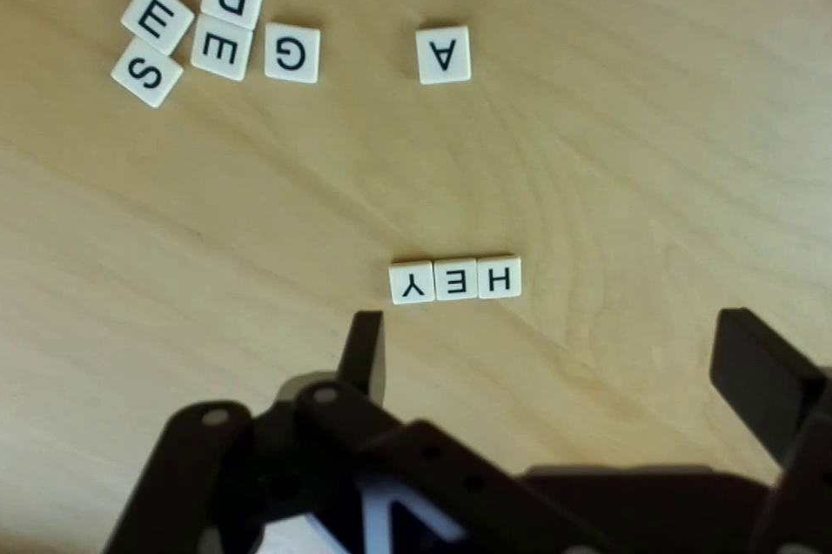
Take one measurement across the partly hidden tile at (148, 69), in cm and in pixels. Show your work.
Physical size ~ 1.8 cm
Edge pixels: (132, 92), (160, 53)
Size in pixels = sqrt((160 - 132)**2 + (92 - 53)**2) = 48 px
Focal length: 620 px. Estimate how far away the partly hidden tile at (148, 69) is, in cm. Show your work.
Depth = focal length * physical size / size in pixels = 620 * 1.8 / 48 = 23.2 cm
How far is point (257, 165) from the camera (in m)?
0.244
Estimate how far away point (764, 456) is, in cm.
32.3
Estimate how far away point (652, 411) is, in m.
0.307
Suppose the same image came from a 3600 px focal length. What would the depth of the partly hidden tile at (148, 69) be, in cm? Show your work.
Depth = focal length * physical size / size in pixels = 3600 * 1.8 / 48 = 135.0 cm
